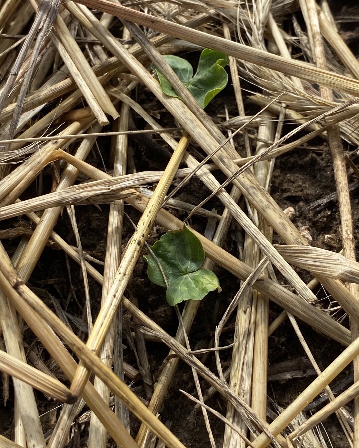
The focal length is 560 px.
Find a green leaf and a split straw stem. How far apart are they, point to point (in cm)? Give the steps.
Green leaf: pixel (202, 78), depth ≈ 27.4 cm
Split straw stem: pixel (129, 263), depth ≈ 22.7 cm
Difference across the image ≈ 9.2 cm
Depth difference = 27.4 - 22.7 = 4.7 cm
Straight-line distance = sqrt(difference across the image^2 + depth difference^2) = sqrt(9.2^2 + 4.7^2) = 10.3 cm
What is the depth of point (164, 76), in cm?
26.2
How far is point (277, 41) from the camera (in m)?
0.301
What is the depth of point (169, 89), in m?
0.262
